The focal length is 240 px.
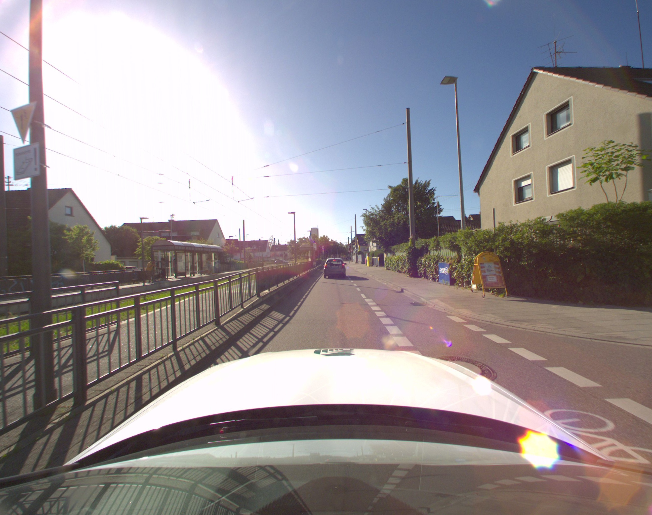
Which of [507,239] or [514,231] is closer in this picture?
[514,231]

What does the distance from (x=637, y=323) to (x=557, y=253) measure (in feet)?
8.42

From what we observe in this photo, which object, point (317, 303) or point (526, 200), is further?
point (526, 200)

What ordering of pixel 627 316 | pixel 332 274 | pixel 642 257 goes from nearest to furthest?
pixel 627 316, pixel 642 257, pixel 332 274

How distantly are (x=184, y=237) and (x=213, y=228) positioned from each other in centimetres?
662

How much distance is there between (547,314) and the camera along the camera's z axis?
586cm

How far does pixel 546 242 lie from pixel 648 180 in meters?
5.48

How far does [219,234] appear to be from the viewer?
204 feet

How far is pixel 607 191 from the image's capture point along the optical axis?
9682 mm

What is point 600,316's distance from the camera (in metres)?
5.49

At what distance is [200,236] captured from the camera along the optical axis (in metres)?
55.1

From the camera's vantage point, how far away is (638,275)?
6038 millimetres

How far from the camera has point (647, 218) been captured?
584cm

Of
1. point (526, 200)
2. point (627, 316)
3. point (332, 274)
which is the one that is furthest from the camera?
point (332, 274)

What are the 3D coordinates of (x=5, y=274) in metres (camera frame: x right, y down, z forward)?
(-22.69, 1.29, 17.03)

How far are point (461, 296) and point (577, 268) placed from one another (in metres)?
2.99

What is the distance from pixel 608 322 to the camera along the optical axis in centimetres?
517

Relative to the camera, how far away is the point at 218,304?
5474 millimetres

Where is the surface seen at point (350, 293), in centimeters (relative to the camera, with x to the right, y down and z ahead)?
(85, 154, 1031)

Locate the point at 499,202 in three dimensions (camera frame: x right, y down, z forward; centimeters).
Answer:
(1059, -332, 1529)

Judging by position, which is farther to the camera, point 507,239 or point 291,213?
point 291,213

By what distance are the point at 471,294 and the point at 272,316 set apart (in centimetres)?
668

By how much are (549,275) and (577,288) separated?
2.12 ft
